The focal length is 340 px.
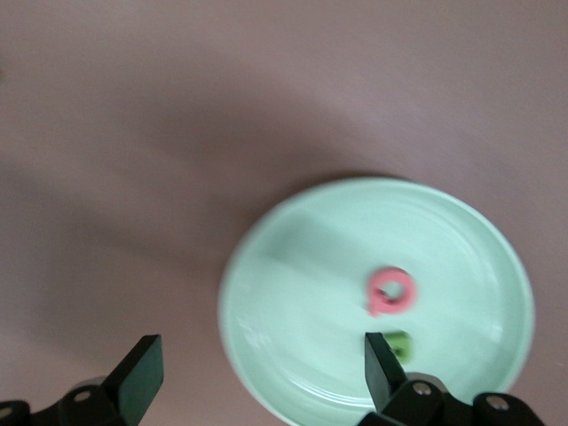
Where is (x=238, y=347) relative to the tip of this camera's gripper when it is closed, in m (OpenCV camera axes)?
(-0.023, 0.034, 0.078)

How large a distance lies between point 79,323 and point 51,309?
2.6 cm

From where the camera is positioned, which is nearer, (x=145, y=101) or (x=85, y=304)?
(x=145, y=101)

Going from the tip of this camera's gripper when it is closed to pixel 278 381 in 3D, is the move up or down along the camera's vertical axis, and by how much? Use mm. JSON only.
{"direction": "down", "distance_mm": 65}

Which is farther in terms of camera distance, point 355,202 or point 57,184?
point 57,184

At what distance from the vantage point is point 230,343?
0.777 feet

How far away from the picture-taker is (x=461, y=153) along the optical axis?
214 mm

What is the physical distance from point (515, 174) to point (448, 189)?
4.1 cm

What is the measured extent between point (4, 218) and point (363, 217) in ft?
0.878

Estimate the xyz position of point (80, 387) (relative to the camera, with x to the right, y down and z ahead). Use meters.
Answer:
(-0.064, 0.054, 0.105)

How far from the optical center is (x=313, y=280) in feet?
0.788

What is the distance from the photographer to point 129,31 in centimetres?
21.6

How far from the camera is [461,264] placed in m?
0.226

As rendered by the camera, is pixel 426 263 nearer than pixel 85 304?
Yes

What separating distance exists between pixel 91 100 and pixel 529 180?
290 millimetres

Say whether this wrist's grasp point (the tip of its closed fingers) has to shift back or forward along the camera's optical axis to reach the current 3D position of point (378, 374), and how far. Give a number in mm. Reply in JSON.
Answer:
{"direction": "back", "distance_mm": 41}

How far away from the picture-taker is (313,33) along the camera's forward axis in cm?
20.5

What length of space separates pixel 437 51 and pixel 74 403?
23.6cm

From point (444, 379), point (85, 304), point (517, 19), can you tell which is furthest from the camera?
point (85, 304)

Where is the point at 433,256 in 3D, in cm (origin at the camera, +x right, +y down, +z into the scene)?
(9.8, 2.8, 22.7)

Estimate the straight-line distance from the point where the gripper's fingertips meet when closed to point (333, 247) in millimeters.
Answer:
89

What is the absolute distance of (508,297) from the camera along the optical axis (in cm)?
21.7

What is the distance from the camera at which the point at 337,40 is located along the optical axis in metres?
0.205

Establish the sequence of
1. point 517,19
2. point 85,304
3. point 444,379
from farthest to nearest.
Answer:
point 85,304, point 444,379, point 517,19

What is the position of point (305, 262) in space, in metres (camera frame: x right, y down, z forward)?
(0.014, 0.033, 0.237)

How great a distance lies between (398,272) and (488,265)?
0.057m

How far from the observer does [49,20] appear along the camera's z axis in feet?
0.718
